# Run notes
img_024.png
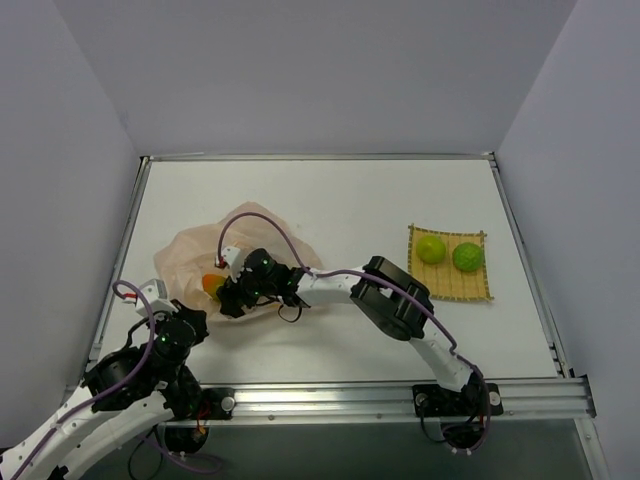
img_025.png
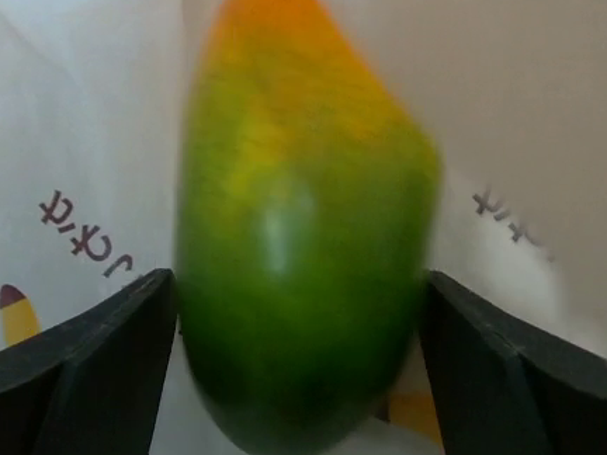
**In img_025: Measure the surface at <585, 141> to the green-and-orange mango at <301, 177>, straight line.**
8.7 cm

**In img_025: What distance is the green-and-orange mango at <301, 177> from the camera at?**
10.9 cm

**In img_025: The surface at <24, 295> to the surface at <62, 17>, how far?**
9.9 cm

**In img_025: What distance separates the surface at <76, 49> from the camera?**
19.0 cm

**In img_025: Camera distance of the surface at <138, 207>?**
17.6 cm

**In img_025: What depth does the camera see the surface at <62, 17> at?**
19.3 cm

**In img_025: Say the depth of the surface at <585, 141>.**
14.8 cm

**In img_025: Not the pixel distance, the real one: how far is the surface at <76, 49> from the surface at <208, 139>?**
10.1 cm

